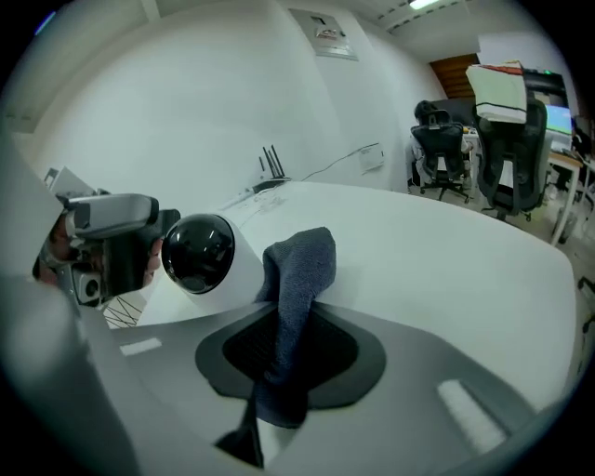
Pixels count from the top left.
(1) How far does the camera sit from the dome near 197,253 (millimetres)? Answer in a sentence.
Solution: The dome near 197,253 has a depth from the camera of 81 mm.
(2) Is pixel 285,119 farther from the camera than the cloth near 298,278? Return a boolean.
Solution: True
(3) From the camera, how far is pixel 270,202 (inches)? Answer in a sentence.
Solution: From where the picture was taken, pixel 270,202 is about 19.8 in away.
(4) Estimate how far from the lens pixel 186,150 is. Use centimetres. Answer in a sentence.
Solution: From the viewpoint of this photo, pixel 186,150 is 68.9 cm away.
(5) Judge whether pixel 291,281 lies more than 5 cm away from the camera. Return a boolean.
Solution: True
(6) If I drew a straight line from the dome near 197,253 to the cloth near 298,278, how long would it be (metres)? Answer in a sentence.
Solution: Going straight from the dome near 197,253 to the cloth near 298,278 covers 0.071 m.
